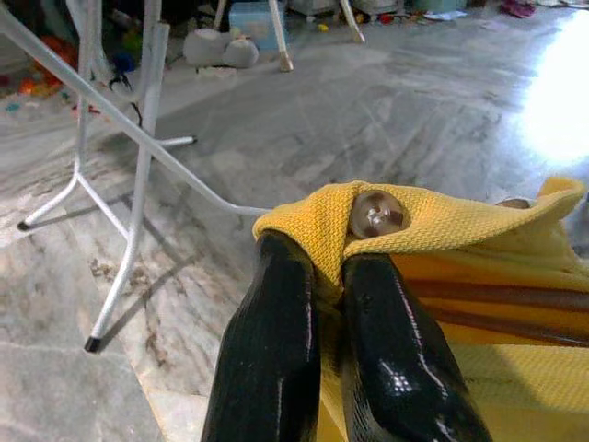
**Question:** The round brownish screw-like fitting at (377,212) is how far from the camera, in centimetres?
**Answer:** roughly 8.3 centimetres

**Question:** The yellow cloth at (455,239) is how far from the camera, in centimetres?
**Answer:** roughly 8.2 centimetres

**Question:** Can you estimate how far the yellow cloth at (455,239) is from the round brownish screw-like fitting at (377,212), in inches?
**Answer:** roughly 0.7 inches

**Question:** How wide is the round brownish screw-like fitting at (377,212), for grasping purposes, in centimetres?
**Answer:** roughly 1.2 centimetres

